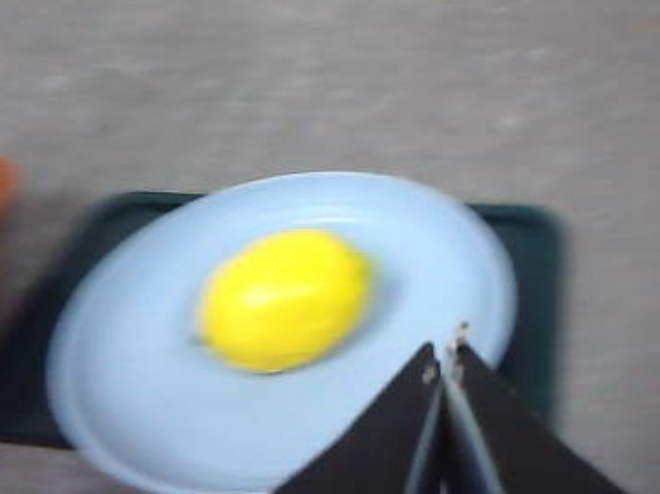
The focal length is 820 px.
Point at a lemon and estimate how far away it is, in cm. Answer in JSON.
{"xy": [284, 297], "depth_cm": 34.4}
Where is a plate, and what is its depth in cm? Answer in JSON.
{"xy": [138, 394], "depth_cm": 36.2}
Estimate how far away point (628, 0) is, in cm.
63.6
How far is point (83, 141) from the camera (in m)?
0.544
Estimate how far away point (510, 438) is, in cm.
9.7
